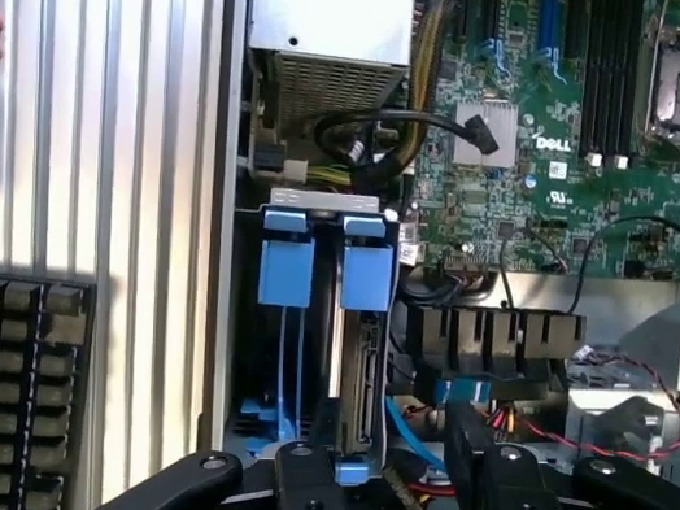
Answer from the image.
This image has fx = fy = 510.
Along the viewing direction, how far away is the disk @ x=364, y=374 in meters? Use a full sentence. From where the picture was taken, the disk @ x=364, y=374 is about 0.220 m away.
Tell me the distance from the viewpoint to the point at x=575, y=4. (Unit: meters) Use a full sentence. The camera sees the point at x=575, y=4 at a depth of 0.359 m.
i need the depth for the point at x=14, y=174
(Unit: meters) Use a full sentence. The point at x=14, y=174 is at a depth of 0.346 m.
